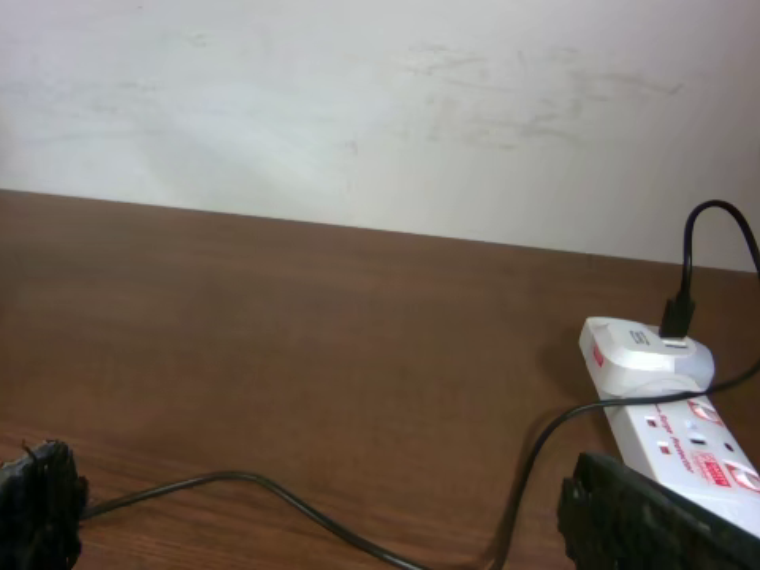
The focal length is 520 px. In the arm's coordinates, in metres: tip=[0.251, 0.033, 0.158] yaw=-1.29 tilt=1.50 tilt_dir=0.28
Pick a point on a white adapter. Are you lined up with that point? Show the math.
White adapter: pixel (678, 445)
Spot straight below the gripper: below the image
Error right in the image ≈ 0.210 m
Error up in the image ≈ 0.153 m
Image right, in the arm's axes = (cos(yaw), sin(yaw)) = (cos(-1.29), sin(-1.29)) = (0.277, -0.961)
Image up, in the arm's axes = (-sin(yaw), cos(yaw)) = (0.961, 0.277)
Move = error right · image right + error up · image up = 0.210 · (0.277, -0.961) + 0.153 · (0.961, 0.277) = (0.205, -0.159) m
Target = tip + move = (0.251, 0.033) + (0.205, -0.159) = (0.456, -0.126) m
Length of the move = √(0.205² + (-0.159)²) = 0.259 m
Lined up (within 0.02 m)? 0.259 ≥ 0.02, so no
